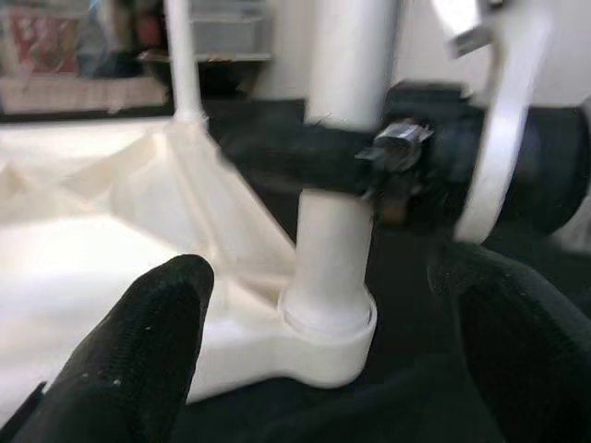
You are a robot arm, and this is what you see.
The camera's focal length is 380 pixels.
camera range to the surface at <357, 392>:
0.223 meters.
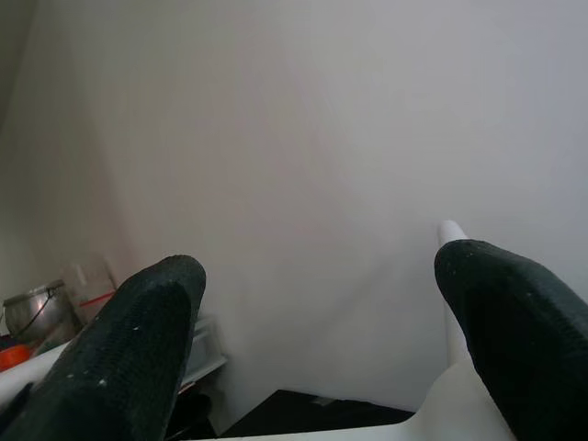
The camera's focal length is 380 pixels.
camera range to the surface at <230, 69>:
0.885 meters.
